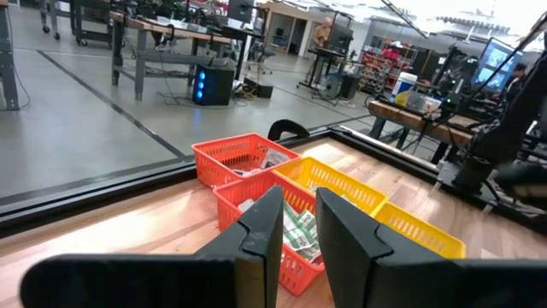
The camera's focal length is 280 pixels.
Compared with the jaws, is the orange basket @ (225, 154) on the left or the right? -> Left for the orange basket @ (225, 154).
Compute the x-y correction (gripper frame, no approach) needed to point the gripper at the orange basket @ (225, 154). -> The gripper should go 10.0 centimeters left and 10.9 centimeters down.
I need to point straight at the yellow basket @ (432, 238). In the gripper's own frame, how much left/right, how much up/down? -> The alignment correction needed for the yellow basket @ (432, 238) in the gripper's frame is 20.2 centimeters right and 17.8 centimeters down.
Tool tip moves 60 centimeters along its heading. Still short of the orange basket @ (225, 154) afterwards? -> No.
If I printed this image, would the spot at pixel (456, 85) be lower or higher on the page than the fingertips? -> The spot at pixel (456, 85) is higher in the image.
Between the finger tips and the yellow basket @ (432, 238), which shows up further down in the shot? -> In the shot, the yellow basket @ (432, 238) appears further down.
